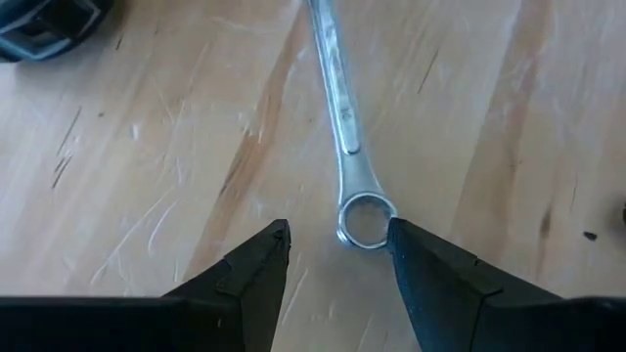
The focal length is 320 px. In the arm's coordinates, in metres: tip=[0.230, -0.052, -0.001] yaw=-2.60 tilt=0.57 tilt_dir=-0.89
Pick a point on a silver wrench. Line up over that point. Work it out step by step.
Silver wrench: pixel (362, 195)
Spot straight below the gripper: (344, 234)
Offset right in the picture ≈ 0.007 m
Offset up in the picture ≈ 0.014 m
Picture right, in the arm's axes = (cos(yaw), sin(yaw)) = (cos(-2.60), sin(-2.60)) = (-0.857, -0.516)
Picture up, in the arm's axes = (-sin(yaw), cos(yaw)) = (0.516, -0.857)
Move = offset right · picture right + offset up · picture up = 0.007 · (-0.857, -0.516) + 0.014 · (0.516, -0.857) = (0.001, -0.016) m
Goal = tip + move = (0.230, -0.052) + (0.001, -0.016) = (0.231, -0.068) m
Length of the move = √(0.001² + (-0.016)²) = 0.016 m
Lined up already (within 0.02 m)? 0.016 < 0.02, so yes
